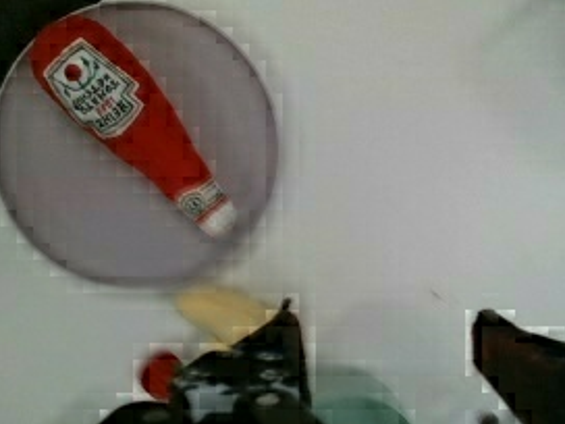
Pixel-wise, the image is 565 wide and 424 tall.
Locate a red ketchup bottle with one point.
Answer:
(129, 119)

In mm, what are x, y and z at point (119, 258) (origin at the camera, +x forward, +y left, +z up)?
(491, 126, -36)

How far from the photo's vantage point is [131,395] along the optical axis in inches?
19.85

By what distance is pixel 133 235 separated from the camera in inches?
19.36

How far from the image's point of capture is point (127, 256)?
0.49 meters

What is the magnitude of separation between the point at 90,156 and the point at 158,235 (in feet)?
0.26

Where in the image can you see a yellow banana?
(223, 310)

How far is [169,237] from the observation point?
1.617ft

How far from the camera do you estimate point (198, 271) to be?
493 mm

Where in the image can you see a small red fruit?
(158,371)

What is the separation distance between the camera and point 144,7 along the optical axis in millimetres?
485

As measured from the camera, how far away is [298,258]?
19.21 inches

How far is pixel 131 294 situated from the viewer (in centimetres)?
50.6

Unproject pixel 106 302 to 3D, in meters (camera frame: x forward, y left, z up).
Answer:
(0.504, 0.139, -0.072)
